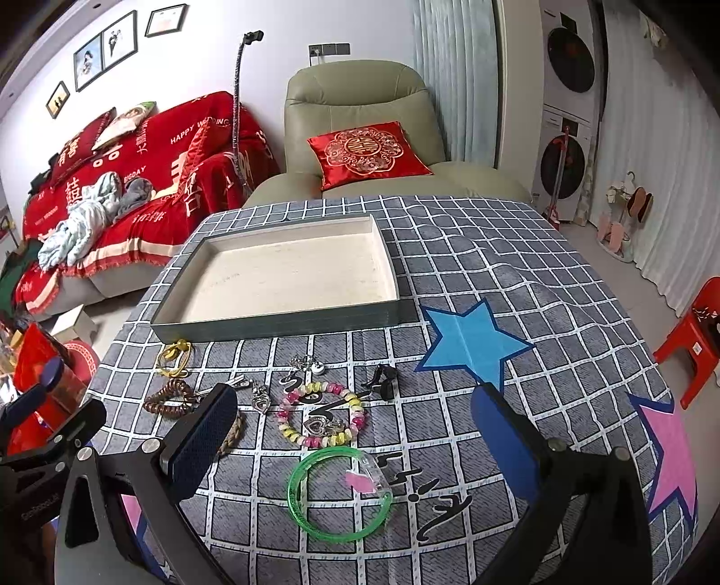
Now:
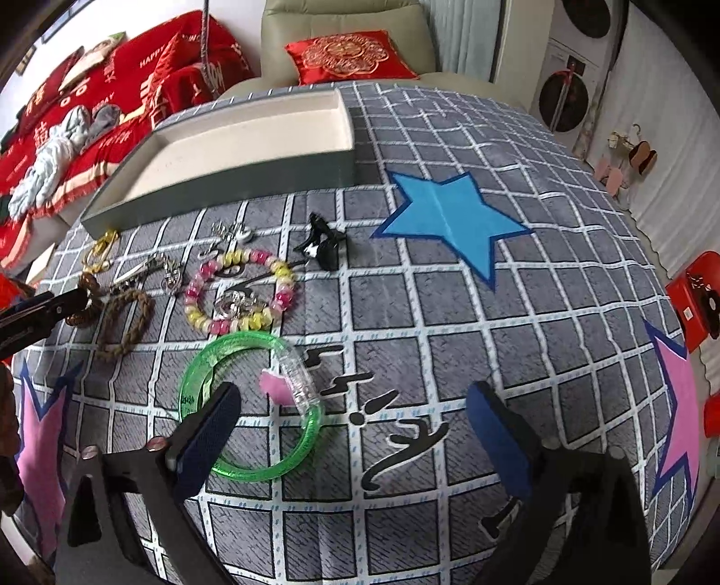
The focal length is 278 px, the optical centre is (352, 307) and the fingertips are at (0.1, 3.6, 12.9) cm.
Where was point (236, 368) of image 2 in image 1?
[326, 470]
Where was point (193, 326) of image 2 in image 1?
[286, 439]
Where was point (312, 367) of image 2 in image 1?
[382, 467]
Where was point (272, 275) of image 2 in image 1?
[346, 403]
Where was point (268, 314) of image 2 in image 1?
[349, 433]
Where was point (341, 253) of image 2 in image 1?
[394, 385]
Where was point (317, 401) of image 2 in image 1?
[389, 489]
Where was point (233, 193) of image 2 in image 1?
[300, 328]
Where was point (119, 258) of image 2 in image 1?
[197, 368]
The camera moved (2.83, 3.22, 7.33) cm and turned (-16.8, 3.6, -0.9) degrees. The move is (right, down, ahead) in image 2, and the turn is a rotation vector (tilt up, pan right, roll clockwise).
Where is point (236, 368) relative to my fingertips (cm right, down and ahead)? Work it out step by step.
Same point in image 1: (326, 470)
Lens distortion: too large to triangulate
Estimated depth ≈ 13.6 cm
Right of the camera ≈ -6.2 cm
Down from the camera ≈ 3.3 cm
Offset = (right, down, depth) − fingertips = (-6.2, 3.3, 13.6) − (0.1, 3.6, 12.9) = (-6.3, -0.3, 0.7) cm
Is that point where the fingertips would close? no
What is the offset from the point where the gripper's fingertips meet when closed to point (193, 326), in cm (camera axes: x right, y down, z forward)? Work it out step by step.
Same point in image 1: (286, 439)
Lens distortion: too large to triangulate
Estimated depth ≈ 14.9 cm
Right of the camera ≈ -9.7 cm
Down from the camera ≈ 1.1 cm
Offset = (right, down, depth) − fingertips = (-9.7, 1.1, 14.9) − (0.1, 3.6, 12.9) = (-9.8, -2.5, 2.0) cm
Is that point where the fingertips would close? no
